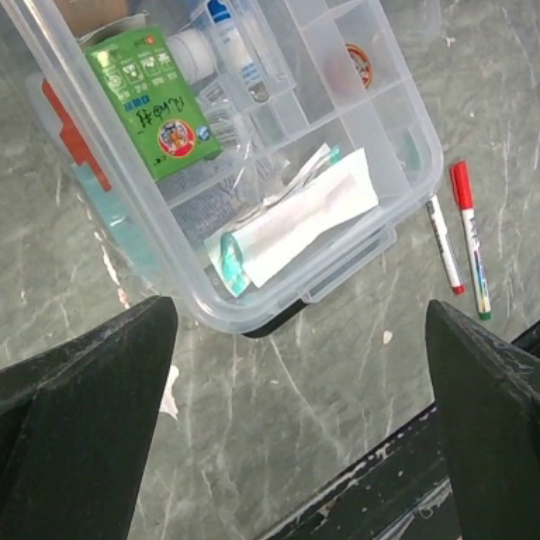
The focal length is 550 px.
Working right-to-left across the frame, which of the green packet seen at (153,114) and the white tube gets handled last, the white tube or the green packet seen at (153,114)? The green packet
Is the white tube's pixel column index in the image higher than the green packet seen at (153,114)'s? Yes
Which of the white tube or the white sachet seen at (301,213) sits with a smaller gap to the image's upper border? The white tube
